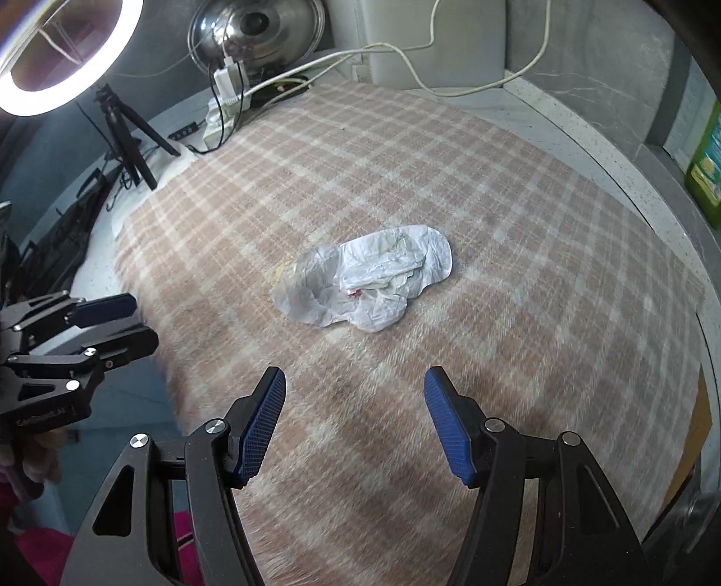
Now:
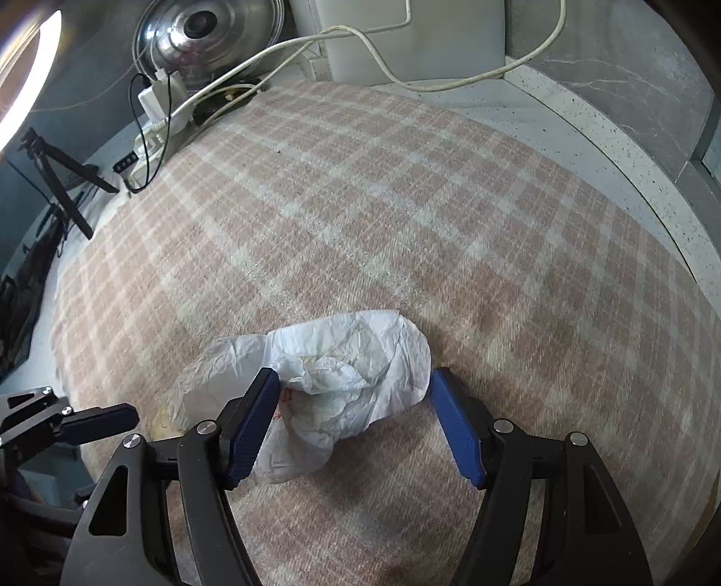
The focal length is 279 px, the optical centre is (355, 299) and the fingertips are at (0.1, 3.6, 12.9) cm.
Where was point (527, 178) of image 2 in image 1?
[514, 154]
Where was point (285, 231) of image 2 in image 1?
[361, 173]
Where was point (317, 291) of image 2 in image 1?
[389, 202]
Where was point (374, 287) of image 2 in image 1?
[424, 201]
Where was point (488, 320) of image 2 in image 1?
[492, 221]
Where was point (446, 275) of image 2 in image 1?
[465, 198]
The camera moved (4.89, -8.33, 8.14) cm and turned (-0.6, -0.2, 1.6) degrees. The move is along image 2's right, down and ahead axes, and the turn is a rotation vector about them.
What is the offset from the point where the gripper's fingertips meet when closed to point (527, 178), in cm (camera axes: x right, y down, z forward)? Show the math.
Same point in image 1: (514, 154)
Lens distortion: too large to triangulate
Estimated depth ≈ 17.0 cm
Right of the camera ≈ 13.3 cm
Down from the camera ≈ -9.4 cm
From the fingertips = (right, down, depth) - fingertips = (13.3, -9.4, 17.0) - (0.1, 3.6, 12.9) = (13.2, -13.0, 4.1) cm
Is that point where the fingertips would close? no
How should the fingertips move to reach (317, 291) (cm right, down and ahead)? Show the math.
Same point in image 1: (389, 202)
Lens distortion: too large to triangulate
Estimated depth ≈ 15.0 cm
Right of the camera = (x - centre x) × depth / focal length = (317 - 355) × 15.0 / 279 = -2.0 cm
Down from the camera = (y - centre y) × depth / focal length = (291 - 299) × 15.0 / 279 = -0.4 cm
From the fingertips = (right, down, depth) - fingertips = (-2.0, -0.4, 15.0) - (0.1, 3.6, 12.9) = (-2.1, -4.0, 2.1) cm
Is that point where the fingertips would close? no
